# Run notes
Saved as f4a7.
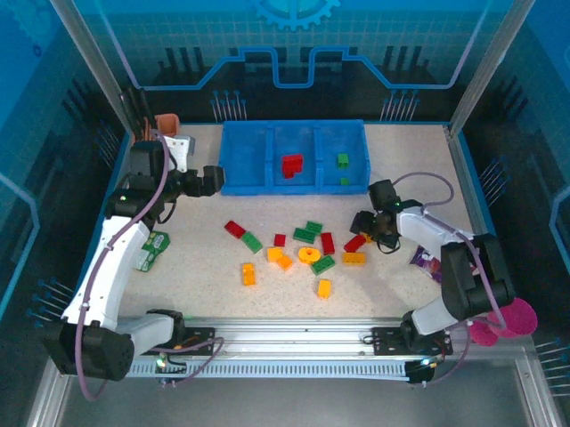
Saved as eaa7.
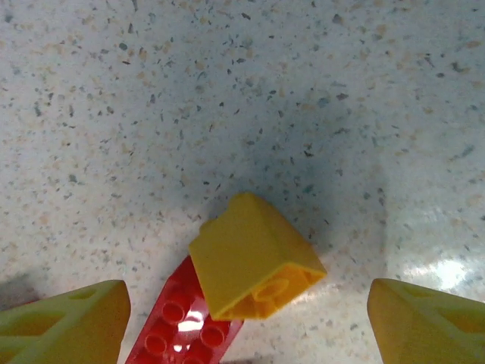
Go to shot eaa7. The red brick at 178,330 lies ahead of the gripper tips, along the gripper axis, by 0.006 metres.
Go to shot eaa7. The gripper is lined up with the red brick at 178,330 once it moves 0.025 metres left and 0.024 metres down.
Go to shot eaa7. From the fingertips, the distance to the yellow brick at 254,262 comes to 0.012 metres.
